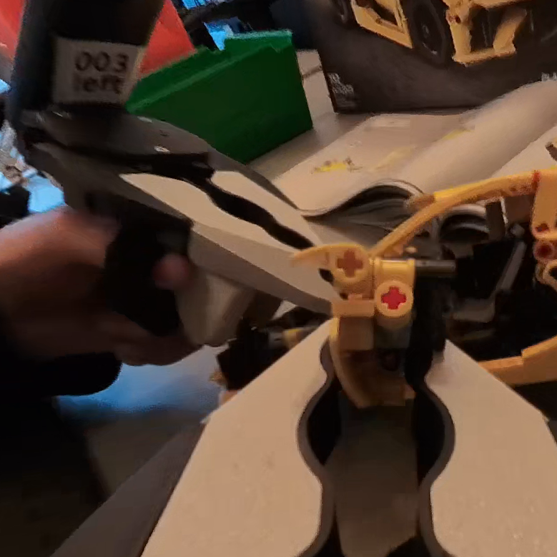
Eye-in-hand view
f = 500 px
### Measure pixel column 96, row 467 to pixel column 418, row 201, straight line. [cm]
23.3 centimeters

### What's the range from the camera to pixel column 500, row 428, in cm?
8.3 centimeters

### What depth would a depth sensor at the camera report for pixel column 96, row 467, in cm?
30.2 centimeters

### How far is pixel column 137, row 533 away from pixel column 455, row 543, in cm?
4.6 centimeters

### what's the gap in depth from pixel column 137, row 533 to pixel column 420, row 236
[cm]
16.1 centimeters

